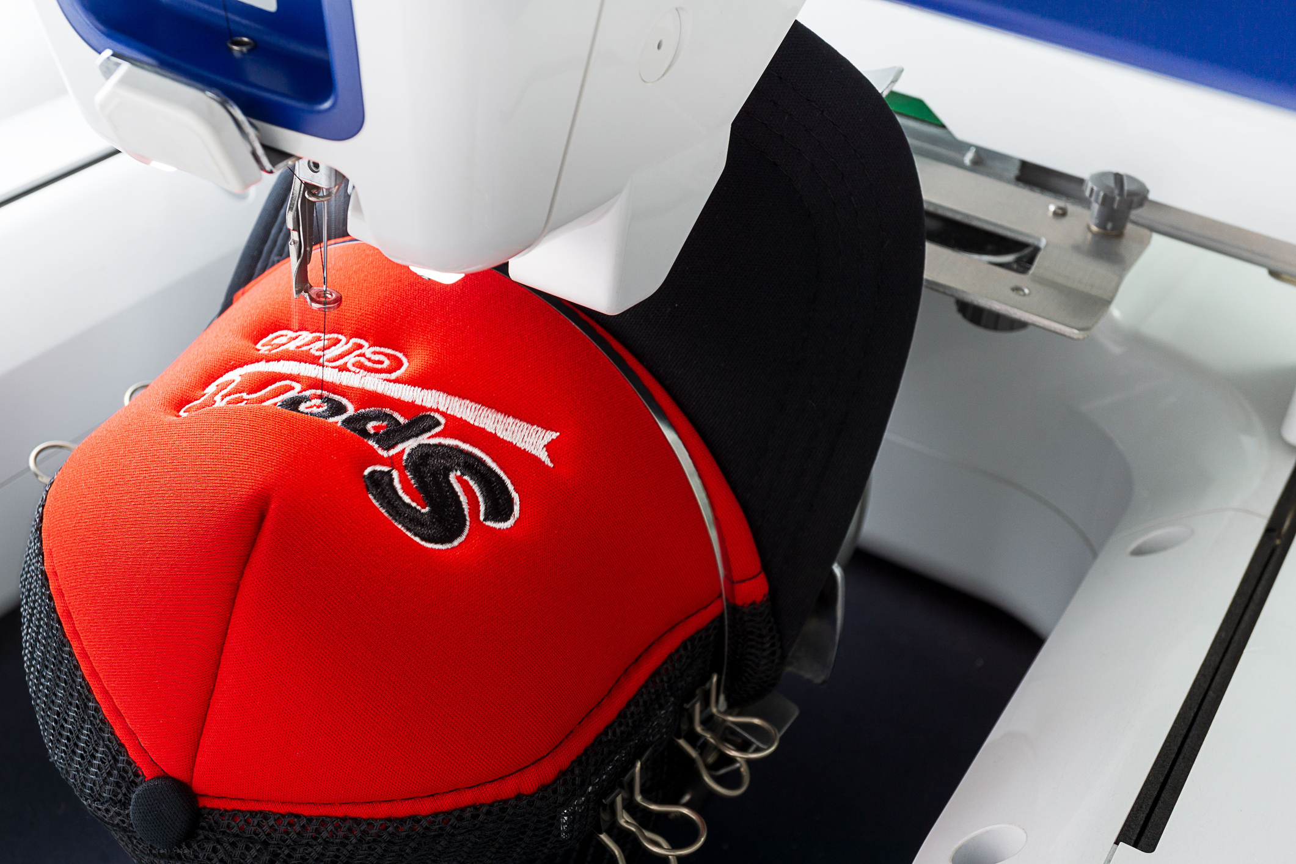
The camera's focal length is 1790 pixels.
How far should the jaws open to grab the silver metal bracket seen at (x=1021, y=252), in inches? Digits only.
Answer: 1.5
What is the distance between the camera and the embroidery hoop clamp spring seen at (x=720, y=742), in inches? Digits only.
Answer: 17.8
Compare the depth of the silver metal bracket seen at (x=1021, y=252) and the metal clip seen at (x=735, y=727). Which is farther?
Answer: silver metal bracket
